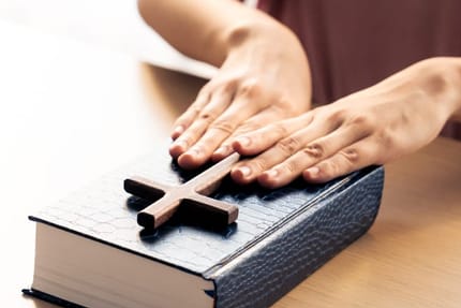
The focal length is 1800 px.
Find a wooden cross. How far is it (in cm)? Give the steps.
Pixel: (186, 196)
Edges: (127, 191), (235, 205)
Apparent span = √((235 − 127)² + (205 − 191)²) = 109 px
Real span ≈ 7.2 cm
Distance from the camera = focal length × real span ÷ apparent span = 1800 × 7.2 ÷ 109 = 118.9 cm
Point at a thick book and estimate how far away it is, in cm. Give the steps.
Pixel: (194, 254)
Edges: (33, 277), (371, 222)
Apparent span = √((371 − 33)² + (277 − 222)²) = 342 px
Real span ≈ 22.4 cm
Distance from the camera = focal length × real span ÷ apparent span = 1800 × 22.4 ÷ 342 = 117.9 cm
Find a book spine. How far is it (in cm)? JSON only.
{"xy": [293, 253], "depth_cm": 121.4}
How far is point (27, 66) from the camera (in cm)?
162.9
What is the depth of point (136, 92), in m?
1.58
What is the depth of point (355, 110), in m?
1.41
